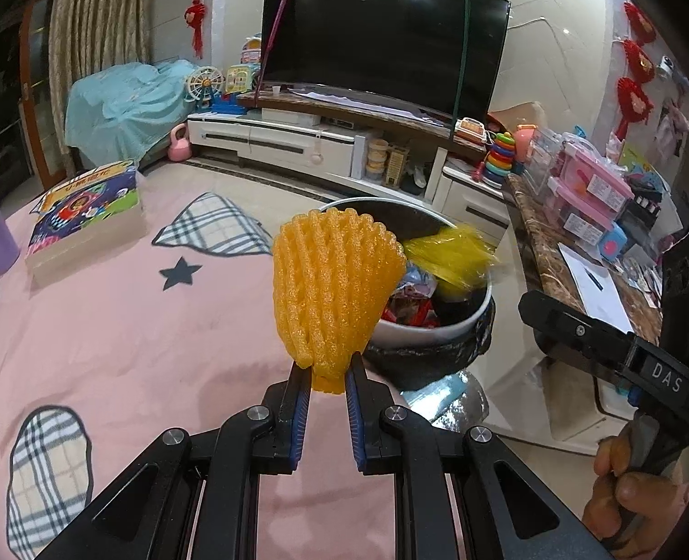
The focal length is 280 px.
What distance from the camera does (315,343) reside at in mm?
96

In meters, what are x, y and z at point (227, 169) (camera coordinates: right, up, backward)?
(-0.688, 0.670, -1.482)

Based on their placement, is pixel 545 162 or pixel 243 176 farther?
pixel 243 176

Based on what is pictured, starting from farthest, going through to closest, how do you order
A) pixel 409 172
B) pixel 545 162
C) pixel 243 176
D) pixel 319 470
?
pixel 243 176 > pixel 409 172 > pixel 545 162 > pixel 319 470

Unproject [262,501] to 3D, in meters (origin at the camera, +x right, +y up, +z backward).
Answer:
(-0.047, -0.136, -0.127)

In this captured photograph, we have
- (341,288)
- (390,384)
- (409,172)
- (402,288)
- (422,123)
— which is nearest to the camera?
(341,288)

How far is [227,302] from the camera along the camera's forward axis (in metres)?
0.231

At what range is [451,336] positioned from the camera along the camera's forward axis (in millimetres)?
210

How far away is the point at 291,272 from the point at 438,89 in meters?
1.299

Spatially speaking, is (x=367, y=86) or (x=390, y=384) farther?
(x=367, y=86)

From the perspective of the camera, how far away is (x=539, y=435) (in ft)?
1.740

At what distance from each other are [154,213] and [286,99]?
1.188 metres

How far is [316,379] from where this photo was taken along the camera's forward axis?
9.7cm

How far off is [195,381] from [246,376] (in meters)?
0.040

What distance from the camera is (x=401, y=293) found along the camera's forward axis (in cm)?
33.9

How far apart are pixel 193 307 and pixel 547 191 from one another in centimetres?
78.7

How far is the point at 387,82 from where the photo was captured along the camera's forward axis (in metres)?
1.068

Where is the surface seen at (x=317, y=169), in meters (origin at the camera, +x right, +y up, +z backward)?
(-0.128, 0.549, -1.311)

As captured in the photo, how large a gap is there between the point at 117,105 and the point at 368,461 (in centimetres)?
210.9

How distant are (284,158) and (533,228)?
121.1 cm

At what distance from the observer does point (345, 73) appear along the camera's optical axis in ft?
3.649

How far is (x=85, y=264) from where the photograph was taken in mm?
227

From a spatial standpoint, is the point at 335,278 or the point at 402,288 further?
the point at 402,288
